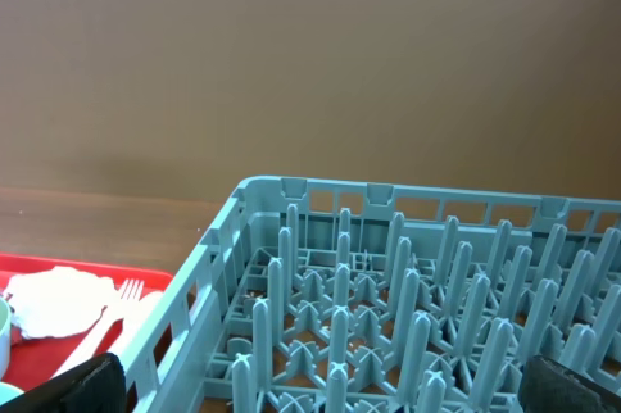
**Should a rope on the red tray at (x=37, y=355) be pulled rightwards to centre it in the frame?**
Yes.

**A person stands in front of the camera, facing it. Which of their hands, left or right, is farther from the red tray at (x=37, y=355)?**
Left.

